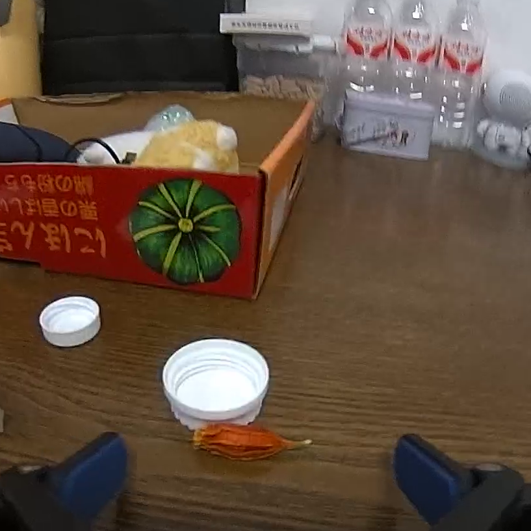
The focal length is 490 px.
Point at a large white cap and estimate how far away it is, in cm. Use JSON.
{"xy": [216, 379], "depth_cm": 18.3}
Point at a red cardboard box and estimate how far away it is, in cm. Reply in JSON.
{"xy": [191, 230], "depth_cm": 23.6}
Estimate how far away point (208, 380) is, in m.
0.182
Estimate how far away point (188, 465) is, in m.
0.170
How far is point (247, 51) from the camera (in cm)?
48.5
